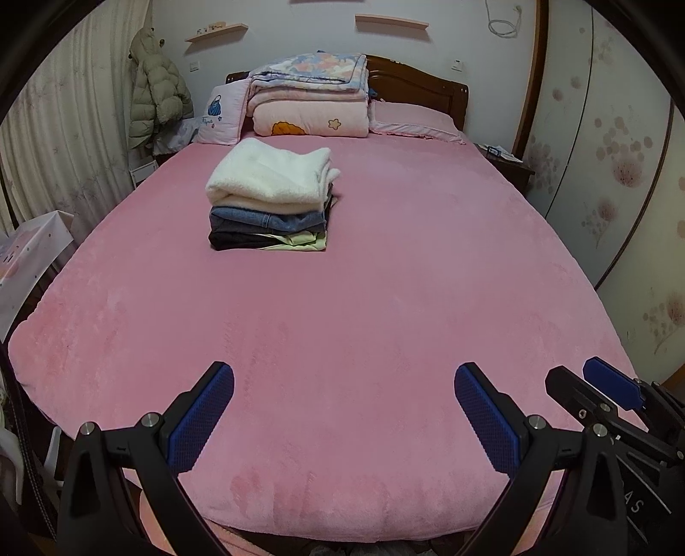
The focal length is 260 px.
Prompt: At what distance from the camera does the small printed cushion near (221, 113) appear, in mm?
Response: Estimated at 1062 mm.

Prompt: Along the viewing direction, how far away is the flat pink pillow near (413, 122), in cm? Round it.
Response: Looks like 134 cm.

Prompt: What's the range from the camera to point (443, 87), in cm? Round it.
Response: Around 136 cm.

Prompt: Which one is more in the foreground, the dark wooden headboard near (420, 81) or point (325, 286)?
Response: Point (325, 286).

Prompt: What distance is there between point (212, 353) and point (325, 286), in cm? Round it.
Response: Close to 23 cm.

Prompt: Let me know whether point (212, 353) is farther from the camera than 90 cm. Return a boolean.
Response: false

